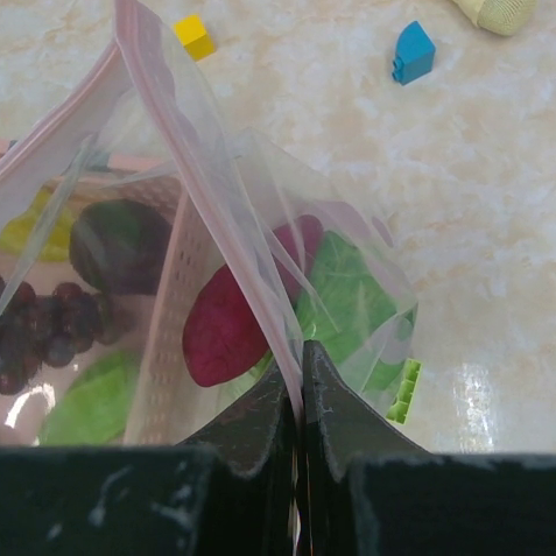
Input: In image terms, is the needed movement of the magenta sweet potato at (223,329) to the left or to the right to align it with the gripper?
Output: right
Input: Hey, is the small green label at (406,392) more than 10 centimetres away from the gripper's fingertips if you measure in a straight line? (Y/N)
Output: Y
